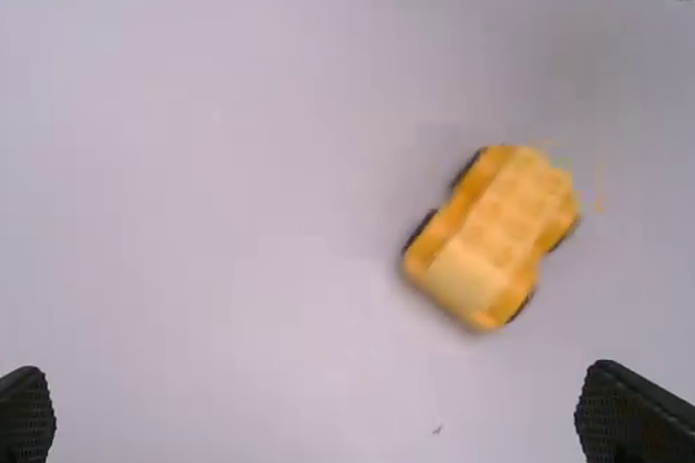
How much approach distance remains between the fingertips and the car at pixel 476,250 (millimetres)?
139
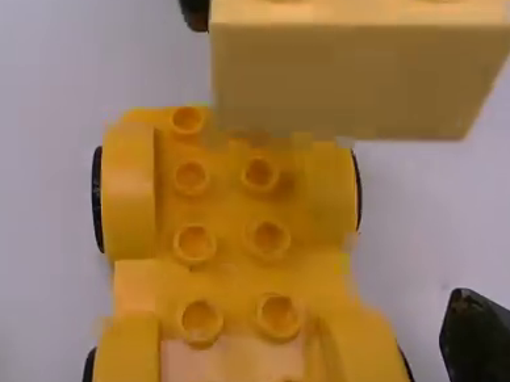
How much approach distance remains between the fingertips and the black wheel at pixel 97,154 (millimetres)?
35
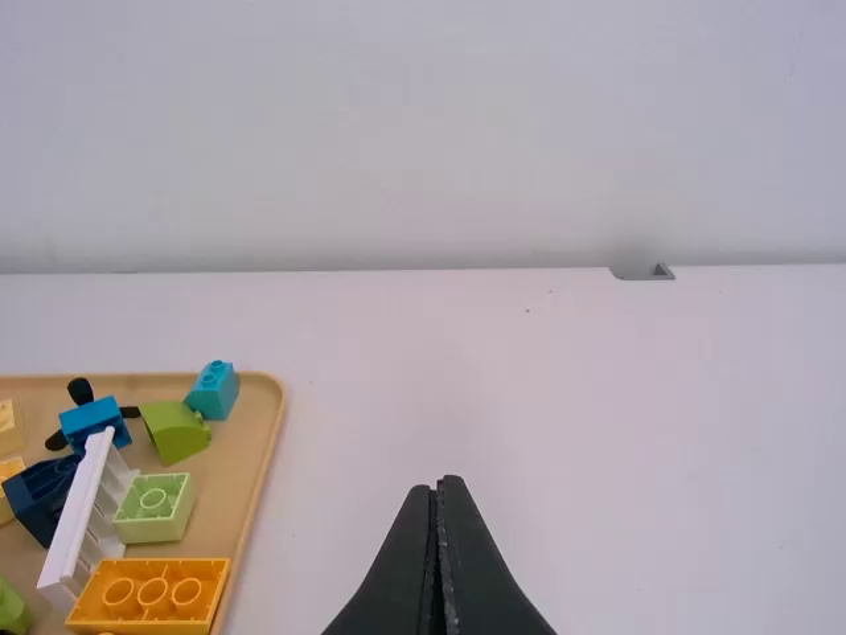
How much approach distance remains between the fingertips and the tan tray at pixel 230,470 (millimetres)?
185
